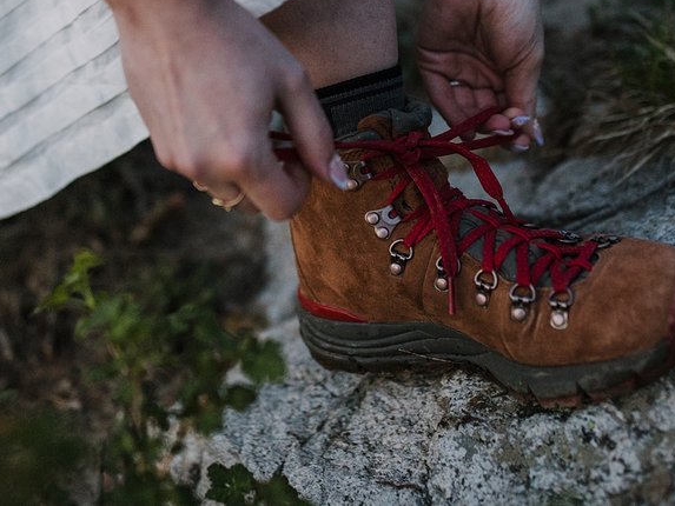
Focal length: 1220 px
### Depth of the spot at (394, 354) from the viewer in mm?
Estimated at 822 millimeters.

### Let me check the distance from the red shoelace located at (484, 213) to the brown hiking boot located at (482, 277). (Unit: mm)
About 49 millimeters, straight-line.

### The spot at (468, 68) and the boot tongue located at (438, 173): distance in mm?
That's roughly 122 millimeters.

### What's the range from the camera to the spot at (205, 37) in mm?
It's 649 millimeters away.

